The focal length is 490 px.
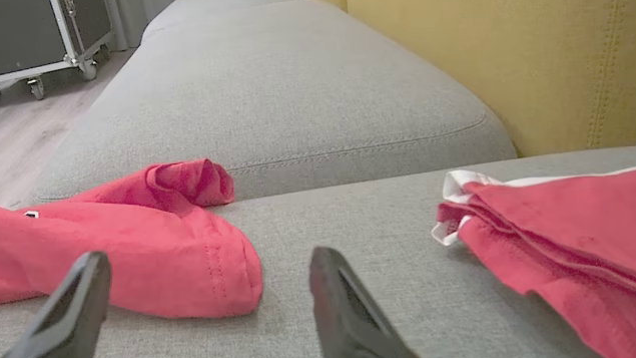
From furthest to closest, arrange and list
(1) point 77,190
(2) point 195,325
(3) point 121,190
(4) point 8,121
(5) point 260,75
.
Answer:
1. (4) point 8,121
2. (5) point 260,75
3. (1) point 77,190
4. (3) point 121,190
5. (2) point 195,325

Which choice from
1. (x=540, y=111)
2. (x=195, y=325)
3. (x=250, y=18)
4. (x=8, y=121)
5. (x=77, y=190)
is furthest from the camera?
(x=8, y=121)

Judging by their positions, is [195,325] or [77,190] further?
[77,190]

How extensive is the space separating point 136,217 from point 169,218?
0.76 inches

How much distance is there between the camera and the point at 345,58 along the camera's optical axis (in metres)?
0.754

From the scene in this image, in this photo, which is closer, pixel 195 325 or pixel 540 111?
pixel 195 325

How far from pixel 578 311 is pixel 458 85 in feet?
1.551

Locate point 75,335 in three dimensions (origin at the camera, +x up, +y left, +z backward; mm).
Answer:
(-26, 40, -75)

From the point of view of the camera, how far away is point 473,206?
26.8cm

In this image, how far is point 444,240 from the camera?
0.908ft

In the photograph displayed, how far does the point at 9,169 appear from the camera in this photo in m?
1.514

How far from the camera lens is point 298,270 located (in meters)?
0.273

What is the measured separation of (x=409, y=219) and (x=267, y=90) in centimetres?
36.2

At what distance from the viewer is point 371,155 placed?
53.4 centimetres

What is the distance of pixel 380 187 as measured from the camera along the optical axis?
0.379m

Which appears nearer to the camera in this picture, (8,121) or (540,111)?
(540,111)

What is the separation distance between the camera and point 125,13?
3.243 m

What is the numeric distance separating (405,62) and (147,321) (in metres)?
0.573

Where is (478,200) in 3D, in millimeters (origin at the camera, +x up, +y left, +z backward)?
(-11, -76, -265)

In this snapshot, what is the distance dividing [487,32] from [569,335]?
49.6 centimetres

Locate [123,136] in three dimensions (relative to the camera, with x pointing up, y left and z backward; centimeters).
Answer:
(5.3, 23.2, -57.2)

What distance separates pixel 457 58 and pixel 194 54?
43.9 centimetres

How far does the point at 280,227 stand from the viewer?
32.2 cm
